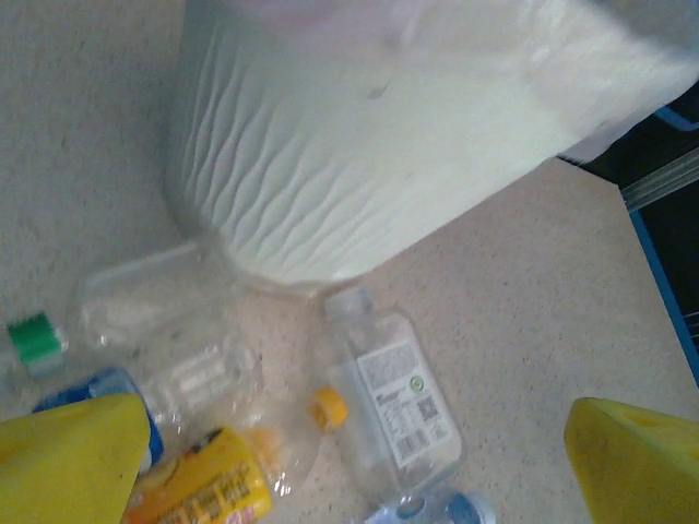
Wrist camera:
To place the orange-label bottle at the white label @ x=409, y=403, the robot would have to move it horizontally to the right in the image.
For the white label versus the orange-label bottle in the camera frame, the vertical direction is up.
